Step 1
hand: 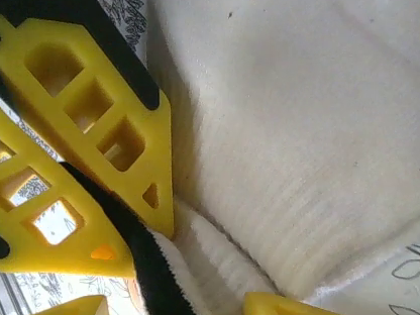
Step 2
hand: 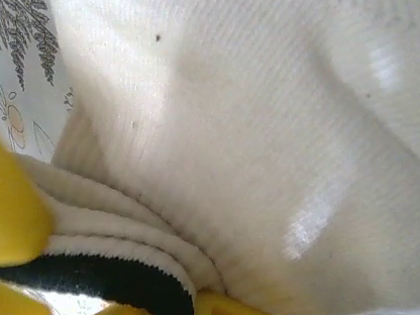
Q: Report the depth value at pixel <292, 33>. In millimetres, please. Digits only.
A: 64
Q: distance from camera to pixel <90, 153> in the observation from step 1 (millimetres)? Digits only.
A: 88
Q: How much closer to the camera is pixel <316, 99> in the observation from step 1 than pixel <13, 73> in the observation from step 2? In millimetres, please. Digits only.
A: 35
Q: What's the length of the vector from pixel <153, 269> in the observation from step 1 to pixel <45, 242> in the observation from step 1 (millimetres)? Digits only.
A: 25
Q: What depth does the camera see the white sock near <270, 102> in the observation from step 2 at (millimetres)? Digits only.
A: 71
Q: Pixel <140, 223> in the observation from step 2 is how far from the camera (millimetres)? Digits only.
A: 87
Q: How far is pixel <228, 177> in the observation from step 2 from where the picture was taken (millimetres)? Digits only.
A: 82
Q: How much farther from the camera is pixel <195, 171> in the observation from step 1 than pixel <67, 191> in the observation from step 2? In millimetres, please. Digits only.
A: 21
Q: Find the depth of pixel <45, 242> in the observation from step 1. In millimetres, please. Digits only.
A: 86
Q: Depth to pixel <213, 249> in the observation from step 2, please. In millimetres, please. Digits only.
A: 89
